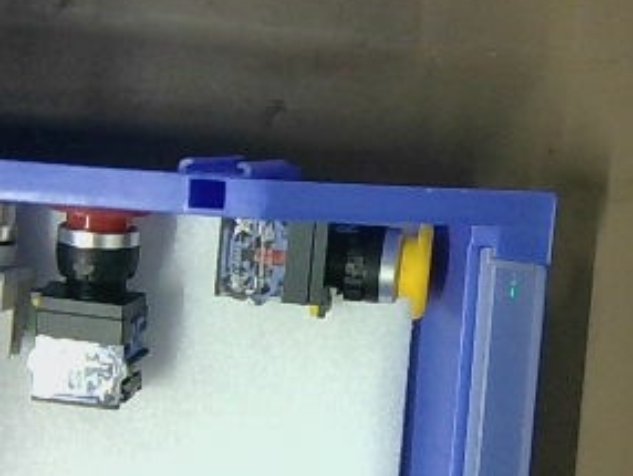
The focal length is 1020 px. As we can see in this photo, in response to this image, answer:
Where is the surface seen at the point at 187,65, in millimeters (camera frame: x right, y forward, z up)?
(-52, 433, 71)

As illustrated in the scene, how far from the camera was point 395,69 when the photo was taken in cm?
42.1

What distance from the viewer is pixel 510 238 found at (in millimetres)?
361

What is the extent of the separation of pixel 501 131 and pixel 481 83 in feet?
0.07

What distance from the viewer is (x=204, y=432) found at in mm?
424

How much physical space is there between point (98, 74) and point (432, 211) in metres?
0.17

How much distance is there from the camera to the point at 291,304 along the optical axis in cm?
38.2

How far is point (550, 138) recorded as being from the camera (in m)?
0.41

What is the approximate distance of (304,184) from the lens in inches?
12.08

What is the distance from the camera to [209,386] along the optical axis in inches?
16.61

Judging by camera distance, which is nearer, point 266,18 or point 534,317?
point 534,317

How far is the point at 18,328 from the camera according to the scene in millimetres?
411

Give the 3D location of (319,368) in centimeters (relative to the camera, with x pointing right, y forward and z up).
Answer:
(0.2, 41.6, -5.3)

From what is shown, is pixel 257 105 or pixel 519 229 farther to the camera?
pixel 257 105

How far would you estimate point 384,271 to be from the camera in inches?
14.77

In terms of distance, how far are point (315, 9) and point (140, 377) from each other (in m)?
0.16

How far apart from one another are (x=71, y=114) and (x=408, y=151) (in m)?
0.14

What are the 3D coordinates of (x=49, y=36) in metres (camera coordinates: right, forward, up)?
(-0.107, 0.440, 0.082)

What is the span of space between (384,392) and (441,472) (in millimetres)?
47

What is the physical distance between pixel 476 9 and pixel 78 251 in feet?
0.59

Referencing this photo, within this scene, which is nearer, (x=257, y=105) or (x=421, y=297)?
(x=421, y=297)
